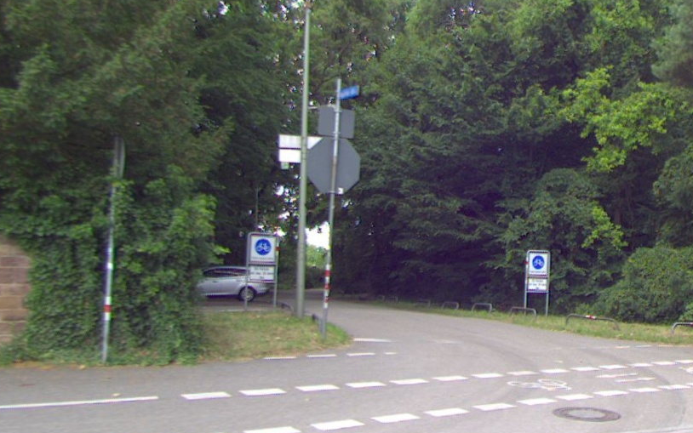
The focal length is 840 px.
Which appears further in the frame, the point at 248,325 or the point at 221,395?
the point at 248,325

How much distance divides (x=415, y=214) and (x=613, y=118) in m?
7.80

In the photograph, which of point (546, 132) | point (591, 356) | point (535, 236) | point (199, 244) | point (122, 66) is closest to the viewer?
point (122, 66)

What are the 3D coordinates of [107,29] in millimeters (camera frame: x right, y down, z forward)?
(-3204, -2467, 12373)

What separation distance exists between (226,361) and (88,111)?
11.7ft

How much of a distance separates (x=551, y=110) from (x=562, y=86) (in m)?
1.38

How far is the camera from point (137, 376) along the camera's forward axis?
1041 centimetres

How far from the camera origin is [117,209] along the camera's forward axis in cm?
1173

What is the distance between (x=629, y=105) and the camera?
25389mm

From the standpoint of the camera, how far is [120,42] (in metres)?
12.4

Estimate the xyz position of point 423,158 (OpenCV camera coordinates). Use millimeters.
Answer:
(2831, -1999, 30237)

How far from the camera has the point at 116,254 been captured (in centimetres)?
1189

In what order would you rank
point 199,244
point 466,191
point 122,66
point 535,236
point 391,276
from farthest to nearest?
point 391,276, point 466,191, point 535,236, point 199,244, point 122,66

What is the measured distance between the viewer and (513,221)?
90.3 ft

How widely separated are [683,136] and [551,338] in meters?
13.6

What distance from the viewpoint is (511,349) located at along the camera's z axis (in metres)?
14.3

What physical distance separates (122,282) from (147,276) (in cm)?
43

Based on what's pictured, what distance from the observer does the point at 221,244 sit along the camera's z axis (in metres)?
12.1

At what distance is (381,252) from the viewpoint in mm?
49374

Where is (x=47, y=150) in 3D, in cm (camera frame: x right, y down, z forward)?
(-366, -78, 1132)

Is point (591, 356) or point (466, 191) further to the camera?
point (466, 191)

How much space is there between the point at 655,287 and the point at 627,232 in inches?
291

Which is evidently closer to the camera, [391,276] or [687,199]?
[687,199]
